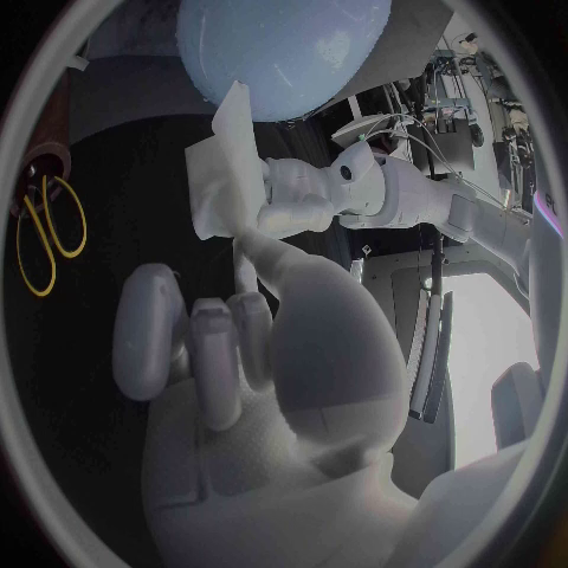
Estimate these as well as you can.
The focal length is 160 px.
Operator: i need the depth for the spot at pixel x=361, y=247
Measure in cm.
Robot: Somewhere near 298.8 cm.
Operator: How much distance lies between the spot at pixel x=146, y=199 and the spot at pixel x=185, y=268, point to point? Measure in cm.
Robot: Roughly 25.4 cm.
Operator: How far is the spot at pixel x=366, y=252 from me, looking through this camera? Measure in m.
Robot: It's about 2.985 m away.
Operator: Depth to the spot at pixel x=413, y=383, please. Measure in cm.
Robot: It's roughly 35.8 cm from the lens.
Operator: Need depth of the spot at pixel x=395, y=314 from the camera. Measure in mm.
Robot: It's roughly 1731 mm from the lens.
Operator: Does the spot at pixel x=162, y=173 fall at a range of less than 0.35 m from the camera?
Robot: nope
